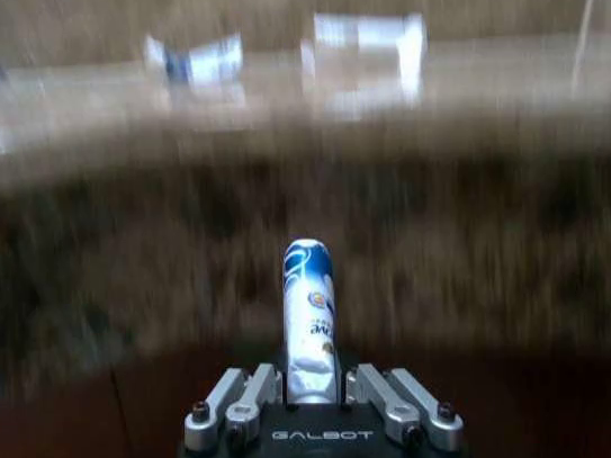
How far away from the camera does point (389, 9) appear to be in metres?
0.570

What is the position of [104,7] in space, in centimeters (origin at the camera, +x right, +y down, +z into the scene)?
(-33.5, -27.6, 59.9)

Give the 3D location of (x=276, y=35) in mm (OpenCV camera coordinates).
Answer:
(-48, -232, 591)

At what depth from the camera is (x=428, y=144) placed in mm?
247

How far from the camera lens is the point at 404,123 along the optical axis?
25.0 centimetres

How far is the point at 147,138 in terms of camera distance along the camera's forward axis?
26.3cm

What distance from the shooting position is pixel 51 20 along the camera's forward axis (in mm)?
607

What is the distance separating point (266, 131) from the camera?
26.1 cm

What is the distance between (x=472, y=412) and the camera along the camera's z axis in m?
0.468

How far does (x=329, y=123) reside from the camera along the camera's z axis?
0.829 feet

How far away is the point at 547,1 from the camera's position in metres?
0.545

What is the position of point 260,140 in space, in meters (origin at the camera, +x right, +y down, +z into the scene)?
(-0.033, -0.047, 0.262)

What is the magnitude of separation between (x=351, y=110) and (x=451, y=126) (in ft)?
0.216

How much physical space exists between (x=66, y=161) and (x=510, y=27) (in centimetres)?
58.9

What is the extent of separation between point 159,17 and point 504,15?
0.536 metres
